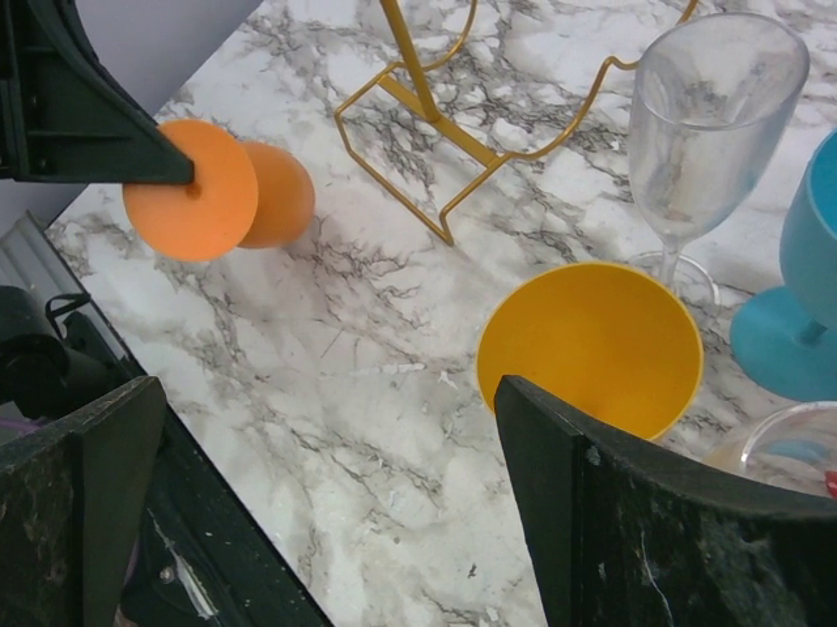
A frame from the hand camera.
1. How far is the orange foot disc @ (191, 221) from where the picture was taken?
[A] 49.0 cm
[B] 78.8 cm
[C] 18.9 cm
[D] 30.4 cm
D
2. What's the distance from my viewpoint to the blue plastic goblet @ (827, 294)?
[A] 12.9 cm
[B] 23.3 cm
B
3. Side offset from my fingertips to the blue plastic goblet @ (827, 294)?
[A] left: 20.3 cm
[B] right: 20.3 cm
B
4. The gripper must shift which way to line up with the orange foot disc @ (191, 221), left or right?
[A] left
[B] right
A
